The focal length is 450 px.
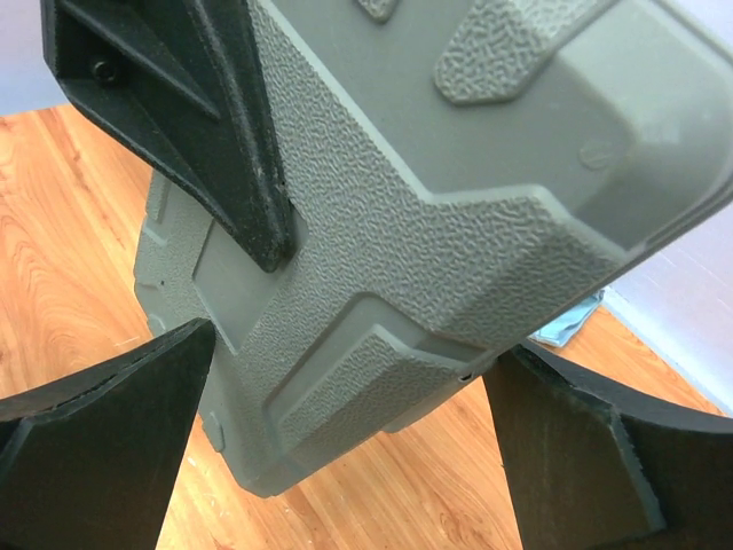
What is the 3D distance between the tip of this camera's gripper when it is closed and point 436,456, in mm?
310

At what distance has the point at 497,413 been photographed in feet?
0.426

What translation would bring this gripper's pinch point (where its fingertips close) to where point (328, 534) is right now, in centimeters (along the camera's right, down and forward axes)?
(-2.2, 19.0, 20.5)

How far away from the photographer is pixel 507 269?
0.223 feet

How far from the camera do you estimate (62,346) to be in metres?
0.404

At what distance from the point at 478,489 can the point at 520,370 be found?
0.340 meters

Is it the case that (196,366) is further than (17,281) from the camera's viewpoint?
No

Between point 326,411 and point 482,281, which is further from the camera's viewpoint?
point 326,411

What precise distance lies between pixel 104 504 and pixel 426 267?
0.080 meters

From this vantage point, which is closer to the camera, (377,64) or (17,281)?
(377,64)

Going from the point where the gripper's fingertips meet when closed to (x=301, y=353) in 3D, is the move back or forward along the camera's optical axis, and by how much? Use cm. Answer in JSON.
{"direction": "back", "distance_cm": 3.5}

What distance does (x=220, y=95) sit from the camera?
0.313ft

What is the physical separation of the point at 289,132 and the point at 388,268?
0.121 ft

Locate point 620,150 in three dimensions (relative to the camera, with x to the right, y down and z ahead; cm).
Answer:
(3.2, -1.5, 5.4)

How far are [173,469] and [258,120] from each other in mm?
95

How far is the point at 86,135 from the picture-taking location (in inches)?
22.67

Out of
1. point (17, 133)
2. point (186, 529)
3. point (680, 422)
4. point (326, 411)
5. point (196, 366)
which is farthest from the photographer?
point (17, 133)

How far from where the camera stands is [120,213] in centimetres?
50.9

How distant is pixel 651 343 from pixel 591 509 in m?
0.568

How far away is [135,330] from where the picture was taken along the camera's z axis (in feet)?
1.400

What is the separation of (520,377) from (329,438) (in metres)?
0.054

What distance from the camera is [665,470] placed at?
5.9 centimetres

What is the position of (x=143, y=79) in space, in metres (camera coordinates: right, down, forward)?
(-0.057, -0.050, 0.115)

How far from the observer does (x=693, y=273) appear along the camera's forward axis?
0.494 metres

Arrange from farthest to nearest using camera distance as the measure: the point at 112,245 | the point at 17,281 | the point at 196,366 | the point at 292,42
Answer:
1. the point at 112,245
2. the point at 17,281
3. the point at 196,366
4. the point at 292,42

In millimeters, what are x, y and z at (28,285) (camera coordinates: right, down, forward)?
(-329, 14, 433)

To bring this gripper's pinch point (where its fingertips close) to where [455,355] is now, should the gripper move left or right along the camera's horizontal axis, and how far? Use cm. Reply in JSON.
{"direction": "right", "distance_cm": 2.5}
